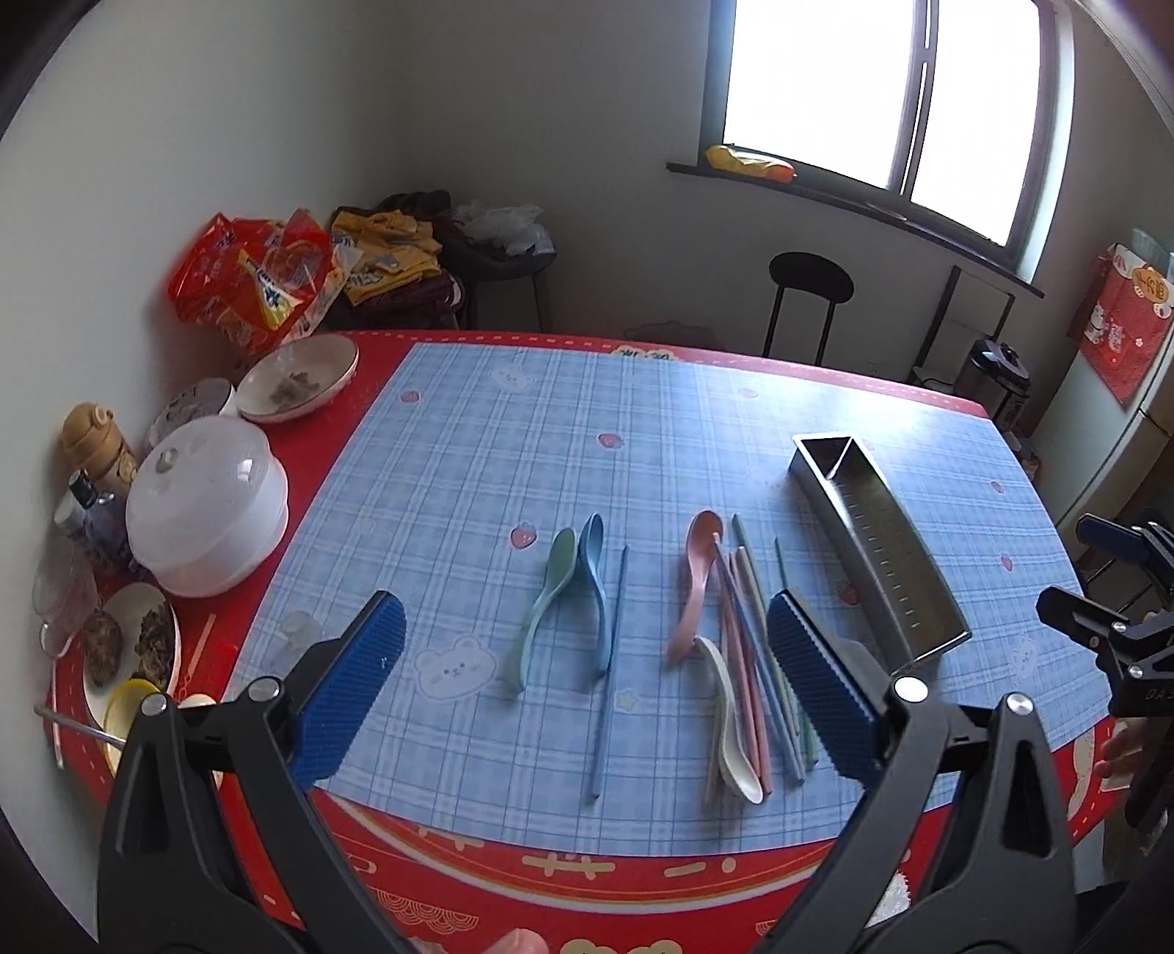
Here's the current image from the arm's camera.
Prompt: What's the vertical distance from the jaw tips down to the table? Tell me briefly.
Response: The tips are 8.9 inches up.

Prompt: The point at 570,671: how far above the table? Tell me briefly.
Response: Its height is 0.0 inches.

